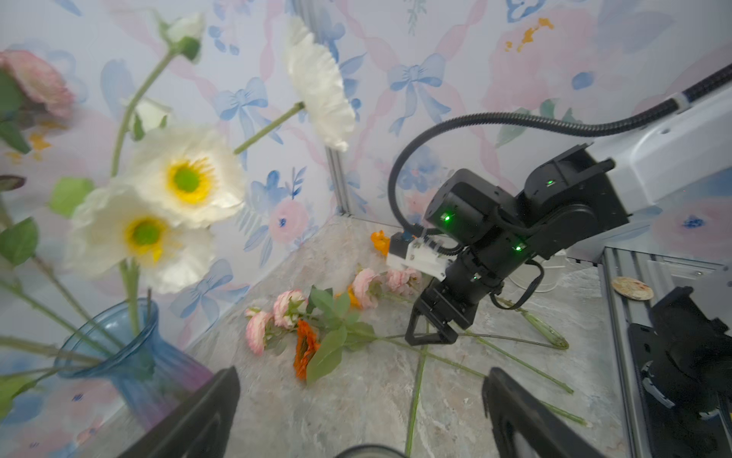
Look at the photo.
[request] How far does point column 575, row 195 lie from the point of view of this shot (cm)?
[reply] 23.4 cm.
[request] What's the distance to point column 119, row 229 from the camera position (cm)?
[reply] 11.9 cm.
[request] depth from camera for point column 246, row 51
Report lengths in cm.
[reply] 57.4 cm.
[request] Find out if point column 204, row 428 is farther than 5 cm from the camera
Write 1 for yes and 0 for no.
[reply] 1
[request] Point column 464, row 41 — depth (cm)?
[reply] 52.5 cm.
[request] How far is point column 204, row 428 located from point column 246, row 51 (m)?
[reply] 0.695 m.
